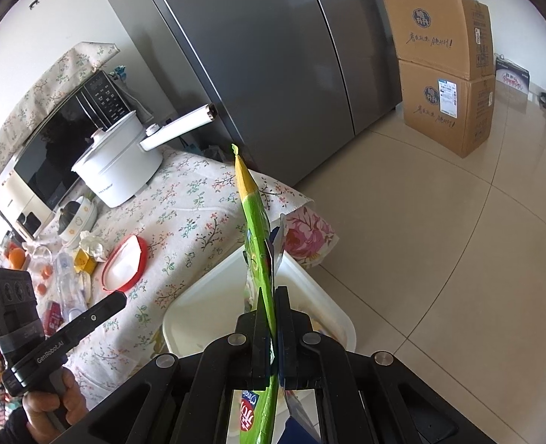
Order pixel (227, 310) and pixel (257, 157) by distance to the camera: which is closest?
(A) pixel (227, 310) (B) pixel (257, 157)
(A)
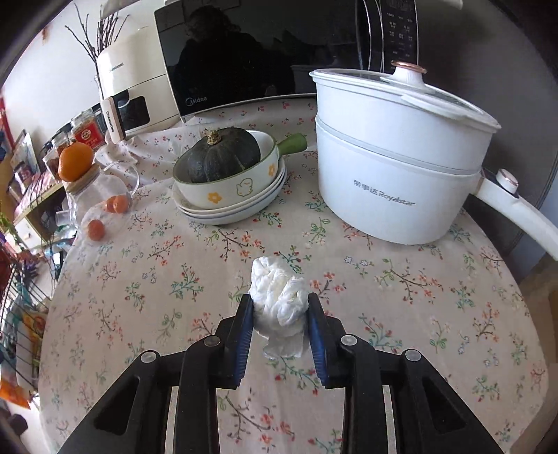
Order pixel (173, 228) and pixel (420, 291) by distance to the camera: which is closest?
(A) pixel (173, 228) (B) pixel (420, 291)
(B)
